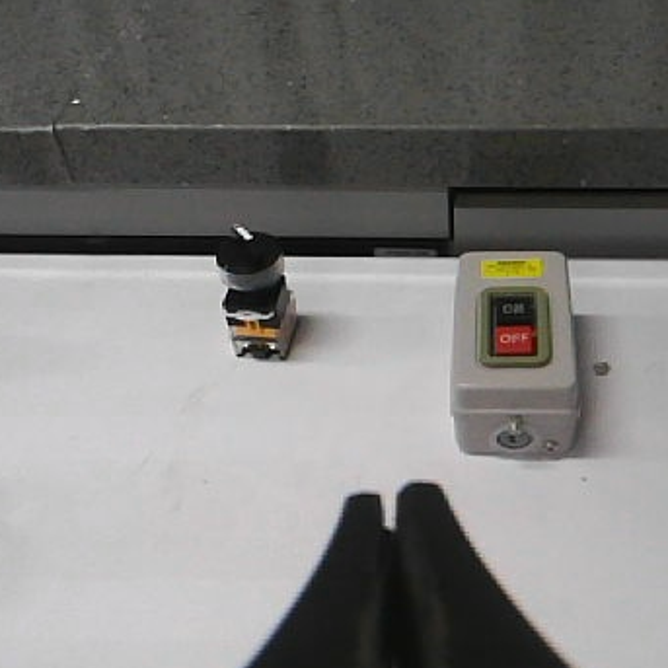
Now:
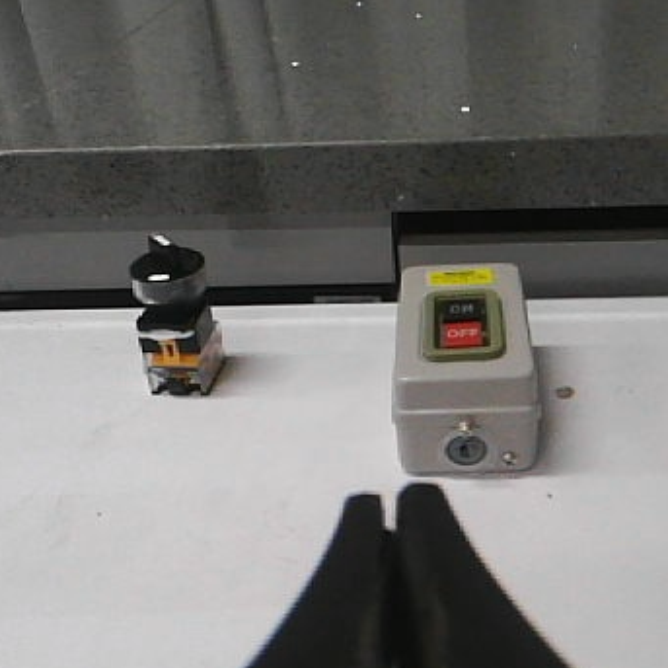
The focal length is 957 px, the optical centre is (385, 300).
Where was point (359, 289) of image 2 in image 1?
[416, 242]
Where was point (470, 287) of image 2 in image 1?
[521, 282]
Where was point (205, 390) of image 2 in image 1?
[283, 354]
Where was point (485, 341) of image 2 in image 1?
[534, 349]
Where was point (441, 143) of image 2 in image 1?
[498, 129]
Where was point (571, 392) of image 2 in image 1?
[608, 368]
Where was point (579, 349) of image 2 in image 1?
[618, 321]
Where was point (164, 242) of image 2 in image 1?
[246, 235]
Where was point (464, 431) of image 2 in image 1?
[512, 427]
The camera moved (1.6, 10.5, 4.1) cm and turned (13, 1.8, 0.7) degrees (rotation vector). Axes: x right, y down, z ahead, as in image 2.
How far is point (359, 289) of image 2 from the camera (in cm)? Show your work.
In image 1: (416, 242)
Lens distortion: small
Corrected for the turn = (416, 242) rotated by (-13, -1.8, -0.7) degrees = (387, 460)
Parallax in y = 460 − 289 = 171 px
Pixels from centre = 460 − 300 = 160 px
Depth = (focal length × move down − pixels from centre × move ahead) ÷ parallax = (957 × 10.5 − 160 × 4.1) ÷ 171 = (10048.5 − 656) ÷ 171 = 9392.5 ÷ 171 = 54.9 cm
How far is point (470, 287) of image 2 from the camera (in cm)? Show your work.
In image 1: (521, 282)
Lens distortion: small
Corrected for the turn = (521, 282) rotated by (-13, -1.8, -0.7) degrees = (494, 500)
Parallax in y = 500 − 287 = 213 px
Pixels from centre = 500 − 300 = 200 px
Depth = (focal length × move down − pixels from centre × move ahead) ÷ parallax = (957 × 10.5 − 200 × 4.1) ÷ 213 = (10048.5 − 820) ÷ 213 = 9228.5 ÷ 213 = 43.3 cm
